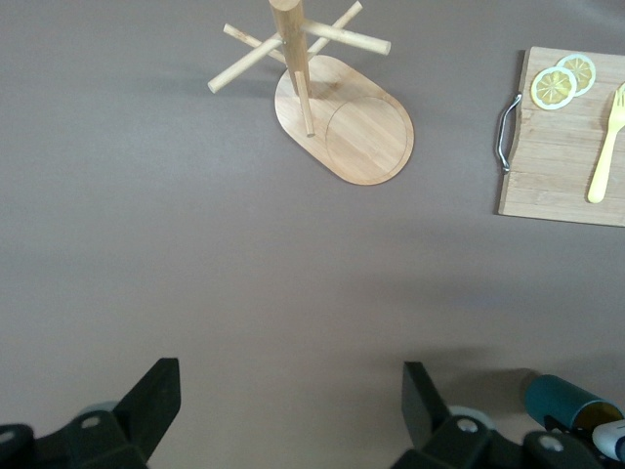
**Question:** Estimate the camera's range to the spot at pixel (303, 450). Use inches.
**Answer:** 25.1 inches

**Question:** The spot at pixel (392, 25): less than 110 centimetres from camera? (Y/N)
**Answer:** Y

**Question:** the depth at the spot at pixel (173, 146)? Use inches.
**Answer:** 22.4 inches

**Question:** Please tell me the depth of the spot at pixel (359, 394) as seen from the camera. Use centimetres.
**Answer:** 62.3 centimetres

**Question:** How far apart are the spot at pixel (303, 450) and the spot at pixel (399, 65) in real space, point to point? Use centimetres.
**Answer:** 63.5 centimetres

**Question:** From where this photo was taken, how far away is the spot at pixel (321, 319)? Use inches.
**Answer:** 23.8 inches

